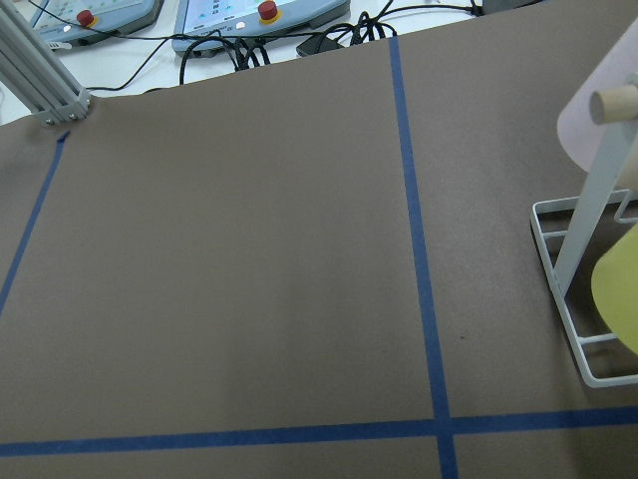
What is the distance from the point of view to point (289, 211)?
412 mm

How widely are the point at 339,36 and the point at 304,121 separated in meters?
0.28

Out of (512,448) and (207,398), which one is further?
(207,398)

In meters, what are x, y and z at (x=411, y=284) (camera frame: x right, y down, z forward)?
(0.068, 0.035, 0.346)

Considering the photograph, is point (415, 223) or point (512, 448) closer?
point (512, 448)

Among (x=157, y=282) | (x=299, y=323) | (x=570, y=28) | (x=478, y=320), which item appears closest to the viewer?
(x=478, y=320)

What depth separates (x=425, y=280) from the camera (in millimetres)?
345

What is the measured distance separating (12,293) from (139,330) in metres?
0.16

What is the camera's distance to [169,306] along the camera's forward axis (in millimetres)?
390

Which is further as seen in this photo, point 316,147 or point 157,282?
point 316,147

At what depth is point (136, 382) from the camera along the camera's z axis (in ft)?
1.18

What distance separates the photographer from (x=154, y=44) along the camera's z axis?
0.82m

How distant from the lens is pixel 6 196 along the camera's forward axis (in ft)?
1.73

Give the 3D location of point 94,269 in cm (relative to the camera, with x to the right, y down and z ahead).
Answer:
(-21.3, 3.0, 43.5)

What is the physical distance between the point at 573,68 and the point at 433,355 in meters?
0.30

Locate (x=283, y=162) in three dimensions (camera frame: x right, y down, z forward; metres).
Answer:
(-0.035, -0.073, 0.445)

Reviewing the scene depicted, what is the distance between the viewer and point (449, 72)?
452 mm

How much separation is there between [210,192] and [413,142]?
198mm

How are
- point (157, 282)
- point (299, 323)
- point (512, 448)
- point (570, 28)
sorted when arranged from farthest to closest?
point (570, 28) > point (157, 282) > point (299, 323) > point (512, 448)

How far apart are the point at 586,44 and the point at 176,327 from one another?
44.6 cm

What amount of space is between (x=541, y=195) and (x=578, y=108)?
110 mm

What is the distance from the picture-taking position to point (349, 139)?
43.9cm

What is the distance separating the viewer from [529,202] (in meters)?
0.36
